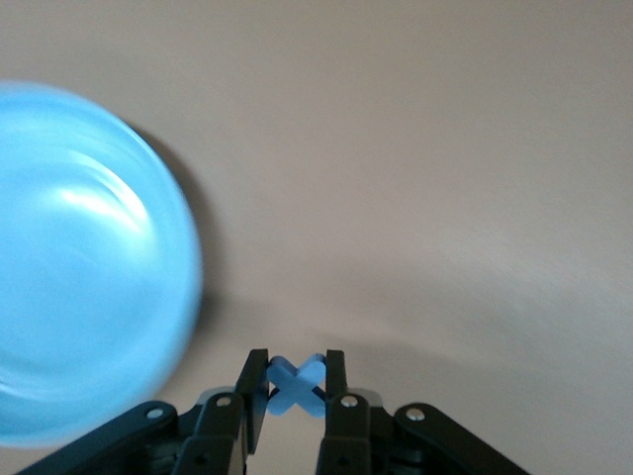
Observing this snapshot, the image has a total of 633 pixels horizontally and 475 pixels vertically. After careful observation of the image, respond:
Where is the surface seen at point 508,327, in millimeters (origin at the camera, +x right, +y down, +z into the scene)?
(118, 53, 238)

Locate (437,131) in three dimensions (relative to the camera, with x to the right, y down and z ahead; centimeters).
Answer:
(7.3, -6.8, 23.6)

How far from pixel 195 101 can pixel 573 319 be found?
0.891 feet

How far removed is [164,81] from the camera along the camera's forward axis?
0.235 metres

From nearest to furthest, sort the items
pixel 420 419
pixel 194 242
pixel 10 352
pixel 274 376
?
pixel 420 419 < pixel 274 376 < pixel 194 242 < pixel 10 352

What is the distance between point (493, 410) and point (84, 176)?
0.288 metres

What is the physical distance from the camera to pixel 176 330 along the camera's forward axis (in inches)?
8.51

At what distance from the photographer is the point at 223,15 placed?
0.235m

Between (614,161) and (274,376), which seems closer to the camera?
(274,376)

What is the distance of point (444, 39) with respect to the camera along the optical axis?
0.236 meters

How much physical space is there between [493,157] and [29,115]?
27.5cm

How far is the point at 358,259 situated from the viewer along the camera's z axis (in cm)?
23.7

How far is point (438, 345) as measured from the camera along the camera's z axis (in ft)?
0.781

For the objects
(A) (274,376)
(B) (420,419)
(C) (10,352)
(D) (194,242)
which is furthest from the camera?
(C) (10,352)

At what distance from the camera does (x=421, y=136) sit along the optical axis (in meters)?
0.236

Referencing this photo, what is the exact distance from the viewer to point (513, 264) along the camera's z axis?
238 millimetres

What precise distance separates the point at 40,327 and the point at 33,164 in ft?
0.322

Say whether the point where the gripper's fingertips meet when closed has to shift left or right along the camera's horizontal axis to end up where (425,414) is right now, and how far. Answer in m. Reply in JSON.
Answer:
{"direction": "right", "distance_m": 0.041}

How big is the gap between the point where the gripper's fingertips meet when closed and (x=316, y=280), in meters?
0.082

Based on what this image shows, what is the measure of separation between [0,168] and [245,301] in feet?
0.542

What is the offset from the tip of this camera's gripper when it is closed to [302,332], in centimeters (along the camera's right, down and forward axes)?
(0.0, -0.7, 7.3)

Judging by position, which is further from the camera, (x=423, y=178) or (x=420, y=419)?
(x=423, y=178)

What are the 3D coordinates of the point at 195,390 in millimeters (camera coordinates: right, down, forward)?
(-77, 92, 237)

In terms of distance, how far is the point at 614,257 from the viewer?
23.8cm

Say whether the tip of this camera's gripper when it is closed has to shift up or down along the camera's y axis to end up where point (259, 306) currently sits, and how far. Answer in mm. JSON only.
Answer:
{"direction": "up", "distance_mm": 23}

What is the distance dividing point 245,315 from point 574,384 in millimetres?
210

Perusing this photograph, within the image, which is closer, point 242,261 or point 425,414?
point 425,414
